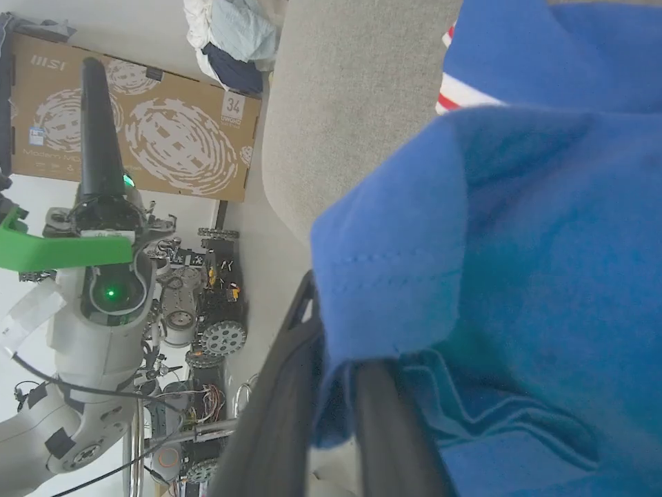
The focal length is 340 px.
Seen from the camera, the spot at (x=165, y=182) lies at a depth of 149 centimetres.
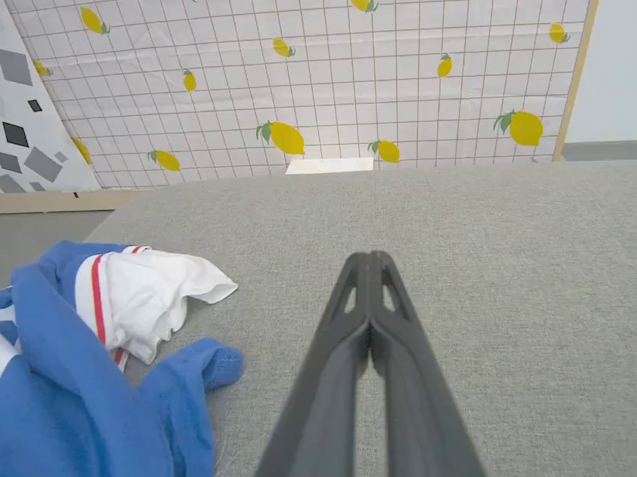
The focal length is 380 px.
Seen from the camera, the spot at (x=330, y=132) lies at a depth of 88 centimetres.
